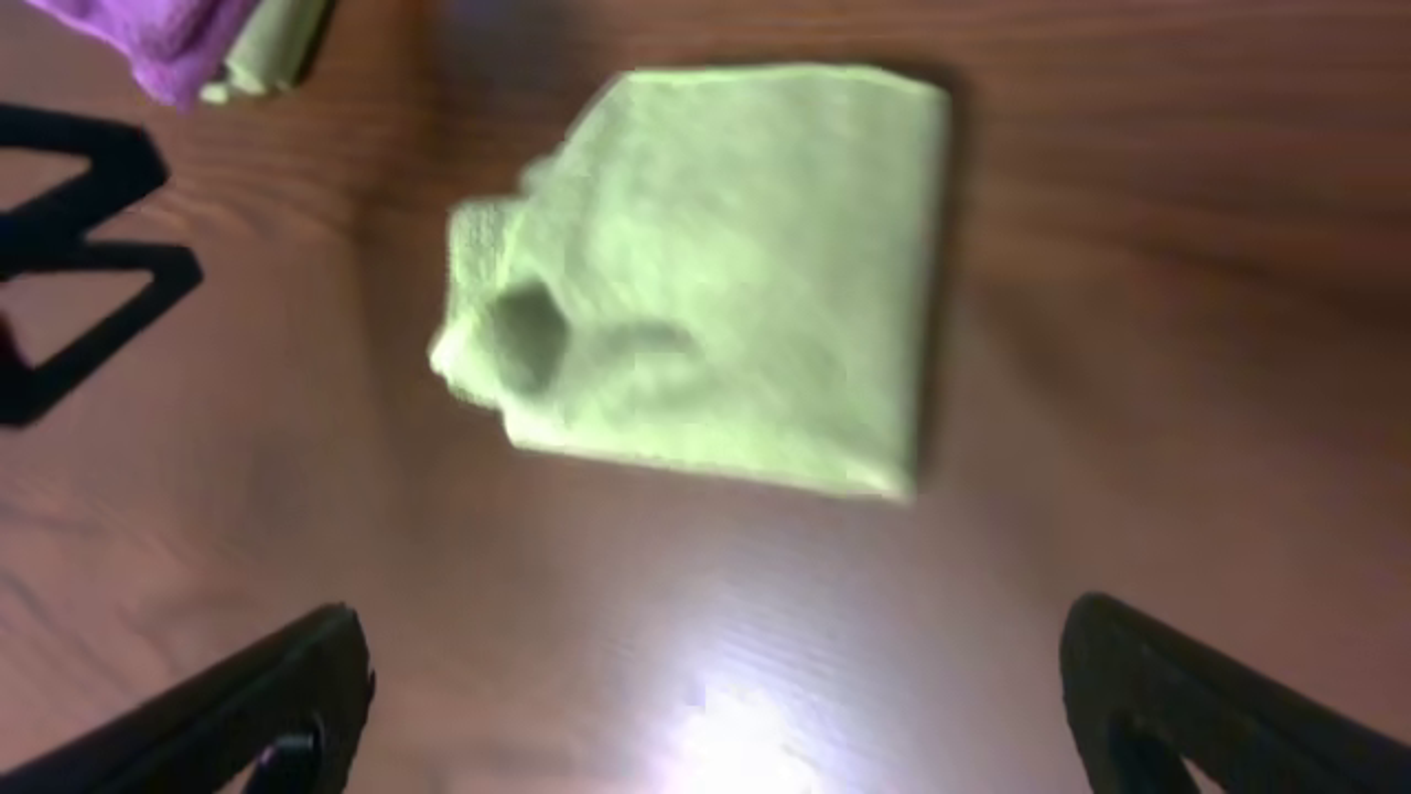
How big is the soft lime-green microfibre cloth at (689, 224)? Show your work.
Physical size ~ 12.6 cm
Edges: (668, 467), (703, 71)
Size in pixels = sqrt((703 - 668)**2 + (467 - 71)**2) = 398 px
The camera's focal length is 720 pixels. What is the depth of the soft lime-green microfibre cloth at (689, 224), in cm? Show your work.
Depth = focal length * physical size / size in pixels = 720 * 12.6 / 398 = 22.8 cm
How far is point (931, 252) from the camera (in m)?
0.22
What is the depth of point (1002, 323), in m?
0.21
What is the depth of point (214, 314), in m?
0.39
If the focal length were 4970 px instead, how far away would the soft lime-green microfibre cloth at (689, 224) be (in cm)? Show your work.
Depth = focal length * physical size / size in pixels = 4970 * 12.6 / 398 = 157.3 cm
